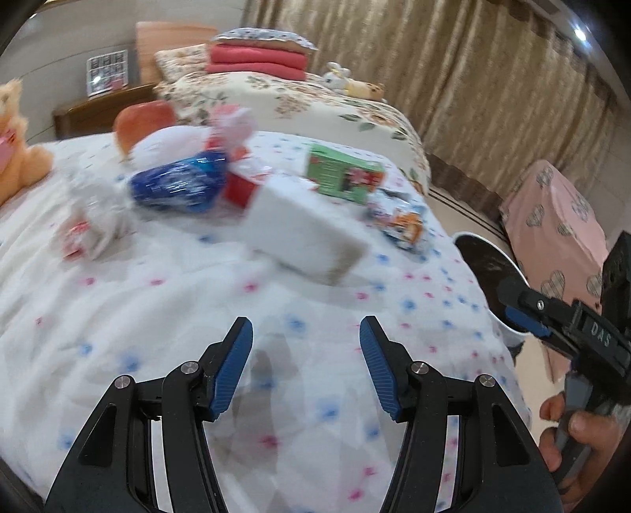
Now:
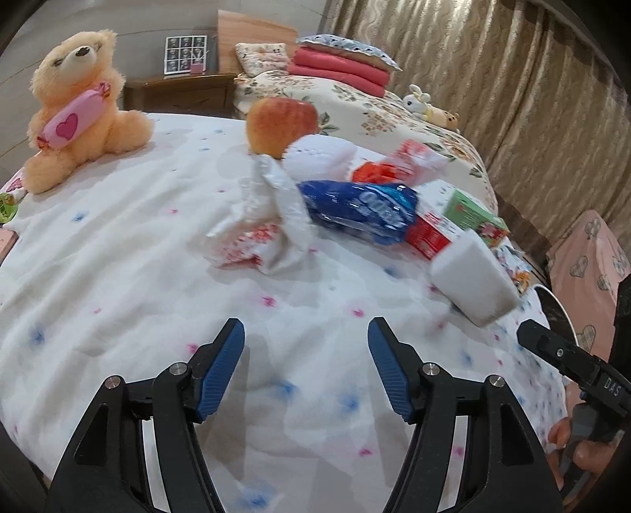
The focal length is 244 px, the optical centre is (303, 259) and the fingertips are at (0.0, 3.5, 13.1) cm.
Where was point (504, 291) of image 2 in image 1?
[337, 236]
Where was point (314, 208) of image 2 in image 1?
[140, 195]
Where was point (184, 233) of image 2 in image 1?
[49, 241]
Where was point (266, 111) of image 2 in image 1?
[122, 121]
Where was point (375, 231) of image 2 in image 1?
[185, 202]
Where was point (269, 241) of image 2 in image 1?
[86, 231]
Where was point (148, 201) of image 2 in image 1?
[36, 221]
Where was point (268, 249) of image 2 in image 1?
[85, 238]
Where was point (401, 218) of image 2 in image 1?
[199, 184]
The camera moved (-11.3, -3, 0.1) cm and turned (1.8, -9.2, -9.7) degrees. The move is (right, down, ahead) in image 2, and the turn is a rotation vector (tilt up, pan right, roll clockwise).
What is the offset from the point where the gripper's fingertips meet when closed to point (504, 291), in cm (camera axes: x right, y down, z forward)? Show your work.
Same point in image 1: (337, 236)
Lens distortion: too large to triangulate
Depth by eye ≈ 14.1 cm
Right of the camera ≈ 15.7 cm
Down from the camera ≈ 2.5 cm
From the fingertips = (right, down, depth) − fingertips = (15.7, 2.5, 14.1) − (0.0, 3.5, 13.1) = (15.7, -1.0, 1.0) cm
Between the fingers? no
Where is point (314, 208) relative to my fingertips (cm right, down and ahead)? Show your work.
Same point in image 1: (140, 195)
Lens distortion: too large to triangulate
Depth by eye ≈ 19.6 cm
Right of the camera = (x − centre x) × depth / focal length = (314 − 303) × 19.6 / 244 = 0.9 cm
Down from the camera = (y − centre y) × depth / focal length = (208 − 259) × 19.6 / 244 = -4.1 cm
From the fingertips = (right, down, depth) − fingertips = (0.9, -4.1, 19.6) − (0.0, 3.5, 13.1) = (0.9, -7.6, 6.5) cm
Between the fingers? no
